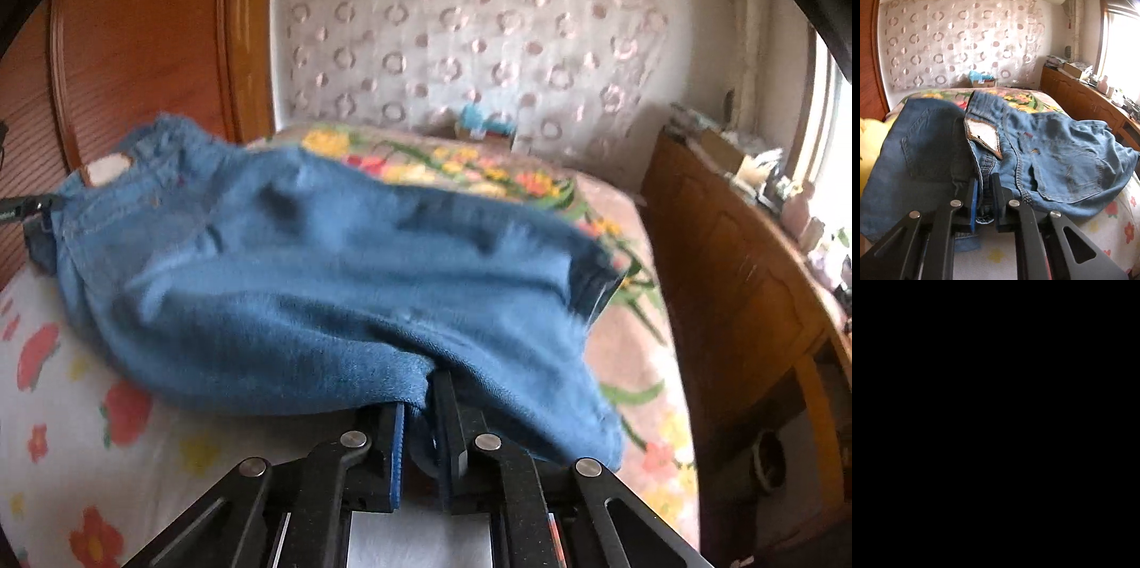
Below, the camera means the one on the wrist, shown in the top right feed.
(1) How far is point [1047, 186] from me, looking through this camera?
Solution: around 18 cm
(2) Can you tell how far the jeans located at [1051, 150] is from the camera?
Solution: around 24 cm
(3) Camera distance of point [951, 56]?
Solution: around 145 cm
